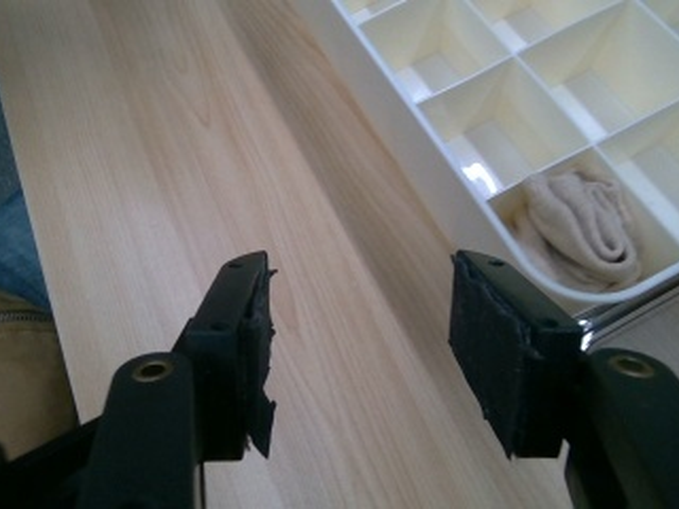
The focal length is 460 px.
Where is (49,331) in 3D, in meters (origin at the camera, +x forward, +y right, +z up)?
(0.298, -0.193, -0.052)

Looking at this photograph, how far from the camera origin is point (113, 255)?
26.1 cm

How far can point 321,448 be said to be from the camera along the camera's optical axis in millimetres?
215

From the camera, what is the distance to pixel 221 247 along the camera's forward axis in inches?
10.05

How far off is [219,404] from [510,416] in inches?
1.84

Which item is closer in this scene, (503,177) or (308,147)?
(503,177)

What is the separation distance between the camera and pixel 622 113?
253 millimetres

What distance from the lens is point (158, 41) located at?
314 mm

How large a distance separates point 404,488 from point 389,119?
0.170 m

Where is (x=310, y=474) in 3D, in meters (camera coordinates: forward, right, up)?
(0.212, -0.013, -0.101)

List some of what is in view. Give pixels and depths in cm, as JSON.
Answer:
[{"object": "rolled sock", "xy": [586, 225], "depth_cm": 18.2}]

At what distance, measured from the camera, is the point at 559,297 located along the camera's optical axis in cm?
15.2

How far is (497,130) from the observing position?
0.258 metres

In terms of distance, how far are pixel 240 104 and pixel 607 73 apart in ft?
0.690

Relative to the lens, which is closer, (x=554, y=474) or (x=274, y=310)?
(x=554, y=474)

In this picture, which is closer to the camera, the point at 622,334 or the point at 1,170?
the point at 622,334

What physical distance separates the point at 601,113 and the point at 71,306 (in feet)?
1.025

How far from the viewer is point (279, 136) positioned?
27.6cm
